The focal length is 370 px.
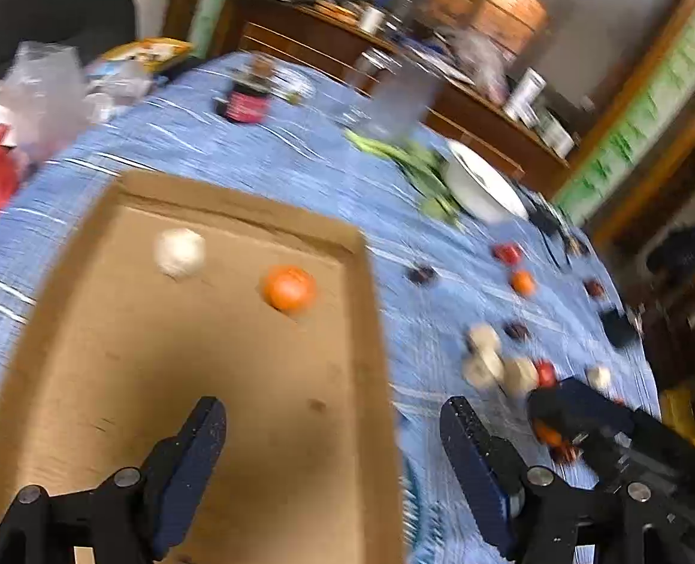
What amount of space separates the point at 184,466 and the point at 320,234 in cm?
23.8

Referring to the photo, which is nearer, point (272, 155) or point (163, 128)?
point (163, 128)

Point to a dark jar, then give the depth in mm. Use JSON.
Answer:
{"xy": [246, 100], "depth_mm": 385}

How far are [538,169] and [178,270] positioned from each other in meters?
1.076

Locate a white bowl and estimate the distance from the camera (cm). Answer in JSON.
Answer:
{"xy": [479, 188], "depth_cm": 45.0}

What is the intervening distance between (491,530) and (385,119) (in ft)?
1.649

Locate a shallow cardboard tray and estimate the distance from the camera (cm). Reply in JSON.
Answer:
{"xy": [108, 355], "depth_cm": 17.9}

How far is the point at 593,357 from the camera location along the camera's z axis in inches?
16.96

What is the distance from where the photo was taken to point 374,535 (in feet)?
0.562

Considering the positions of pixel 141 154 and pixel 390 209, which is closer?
pixel 141 154

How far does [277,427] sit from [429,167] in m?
0.433

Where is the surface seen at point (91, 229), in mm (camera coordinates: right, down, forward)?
(-172, -38, 204)

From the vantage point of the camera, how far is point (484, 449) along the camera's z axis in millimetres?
83

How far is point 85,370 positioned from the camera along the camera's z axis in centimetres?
16.7

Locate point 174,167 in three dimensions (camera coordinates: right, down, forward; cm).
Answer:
(-15.4, -10.6, 29.6)

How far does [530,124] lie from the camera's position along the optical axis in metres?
0.963

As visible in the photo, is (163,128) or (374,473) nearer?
(374,473)

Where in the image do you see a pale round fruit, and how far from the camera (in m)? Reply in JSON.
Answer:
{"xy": [179, 252], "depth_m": 0.229}

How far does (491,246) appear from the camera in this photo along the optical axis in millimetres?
469

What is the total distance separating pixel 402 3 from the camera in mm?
885

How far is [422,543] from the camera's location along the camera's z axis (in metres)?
0.186
